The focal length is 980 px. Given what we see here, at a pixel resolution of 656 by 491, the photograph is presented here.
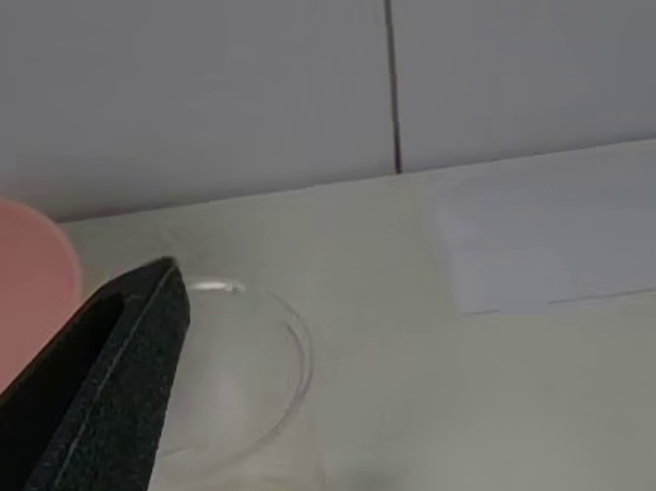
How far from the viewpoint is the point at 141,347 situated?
110 mm

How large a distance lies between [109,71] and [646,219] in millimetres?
265

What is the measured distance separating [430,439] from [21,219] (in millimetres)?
184

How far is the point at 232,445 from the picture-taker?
0.36 m

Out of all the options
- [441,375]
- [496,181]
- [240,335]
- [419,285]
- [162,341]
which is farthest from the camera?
[496,181]

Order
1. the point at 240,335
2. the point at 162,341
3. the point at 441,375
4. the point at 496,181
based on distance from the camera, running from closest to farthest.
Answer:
the point at 162,341
the point at 240,335
the point at 441,375
the point at 496,181

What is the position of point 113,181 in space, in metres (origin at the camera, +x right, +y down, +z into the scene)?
(-0.104, -0.031, 0.511)

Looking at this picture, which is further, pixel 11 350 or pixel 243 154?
pixel 243 154

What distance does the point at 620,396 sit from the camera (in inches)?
15.75

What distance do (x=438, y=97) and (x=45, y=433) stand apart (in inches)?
16.79

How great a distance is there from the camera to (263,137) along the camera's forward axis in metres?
0.51

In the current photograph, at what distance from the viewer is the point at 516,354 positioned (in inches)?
16.70

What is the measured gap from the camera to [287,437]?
1.124 feet

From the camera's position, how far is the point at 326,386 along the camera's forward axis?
1.390ft

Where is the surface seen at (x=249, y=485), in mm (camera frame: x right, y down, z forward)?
(-28, 89, 363)

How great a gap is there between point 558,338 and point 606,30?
16.6cm

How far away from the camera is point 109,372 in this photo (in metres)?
0.10

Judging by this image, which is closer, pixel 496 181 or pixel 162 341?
pixel 162 341

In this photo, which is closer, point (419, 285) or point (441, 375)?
point (441, 375)

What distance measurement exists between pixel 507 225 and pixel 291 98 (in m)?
0.12

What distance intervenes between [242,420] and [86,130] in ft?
0.65

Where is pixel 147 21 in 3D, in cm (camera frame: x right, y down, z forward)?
(-7.7, -9.8, 45.8)

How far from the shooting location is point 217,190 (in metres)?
0.52
